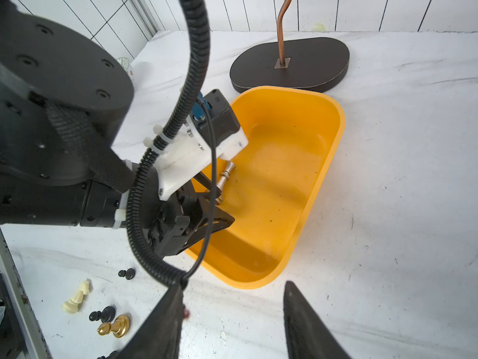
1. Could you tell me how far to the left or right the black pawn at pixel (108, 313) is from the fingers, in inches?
Left by 7.1 in.
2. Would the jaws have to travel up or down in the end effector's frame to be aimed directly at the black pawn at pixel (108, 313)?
Down.
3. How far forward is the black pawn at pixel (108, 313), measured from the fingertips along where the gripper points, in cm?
Roughly 11.8 cm.
